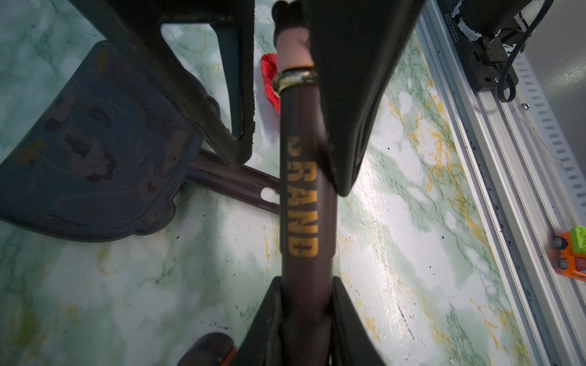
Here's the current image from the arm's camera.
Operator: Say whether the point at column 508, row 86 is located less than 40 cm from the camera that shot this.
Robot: Yes.
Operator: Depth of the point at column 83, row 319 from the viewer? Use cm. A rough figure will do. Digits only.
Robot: 15
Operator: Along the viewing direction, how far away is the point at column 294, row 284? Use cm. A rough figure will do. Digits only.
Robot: 7
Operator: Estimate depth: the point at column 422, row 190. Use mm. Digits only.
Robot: 226
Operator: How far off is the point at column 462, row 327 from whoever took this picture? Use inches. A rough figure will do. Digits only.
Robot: 8
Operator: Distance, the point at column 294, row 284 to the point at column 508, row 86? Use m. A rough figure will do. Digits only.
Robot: 0.36
